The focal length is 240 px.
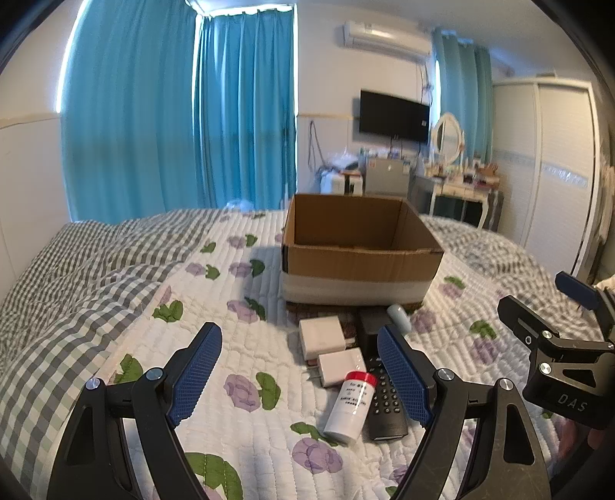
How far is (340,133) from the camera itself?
1.903m

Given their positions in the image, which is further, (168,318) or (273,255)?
(273,255)

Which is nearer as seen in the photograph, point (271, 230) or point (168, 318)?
point (168, 318)

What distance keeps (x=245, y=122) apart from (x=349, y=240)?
1.980m

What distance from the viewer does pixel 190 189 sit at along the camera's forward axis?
1.841 metres

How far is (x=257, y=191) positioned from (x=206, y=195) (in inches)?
20.02

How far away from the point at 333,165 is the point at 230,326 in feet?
5.965

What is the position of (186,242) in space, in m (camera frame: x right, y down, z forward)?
(-0.221, -0.041, 0.430)

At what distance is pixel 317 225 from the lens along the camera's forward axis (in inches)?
17.94

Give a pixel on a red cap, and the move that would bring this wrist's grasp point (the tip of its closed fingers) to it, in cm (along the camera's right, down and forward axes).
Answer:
(362, 377), offset (6.6, 8.2, 8.7)

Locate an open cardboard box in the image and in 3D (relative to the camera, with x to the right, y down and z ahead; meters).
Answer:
(361, 254), at (0.074, -0.011, 0.272)

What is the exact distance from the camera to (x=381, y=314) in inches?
11.96

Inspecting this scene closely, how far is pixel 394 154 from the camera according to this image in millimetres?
1712

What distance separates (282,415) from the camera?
0.202 meters

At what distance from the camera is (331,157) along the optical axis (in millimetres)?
2010

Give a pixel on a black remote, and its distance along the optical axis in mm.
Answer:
(384, 400), 218 mm

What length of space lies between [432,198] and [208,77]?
2338 mm

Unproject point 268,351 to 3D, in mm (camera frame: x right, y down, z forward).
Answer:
(-36, 104, 265)

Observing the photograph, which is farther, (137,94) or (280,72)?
(280,72)

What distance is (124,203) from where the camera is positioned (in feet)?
3.263
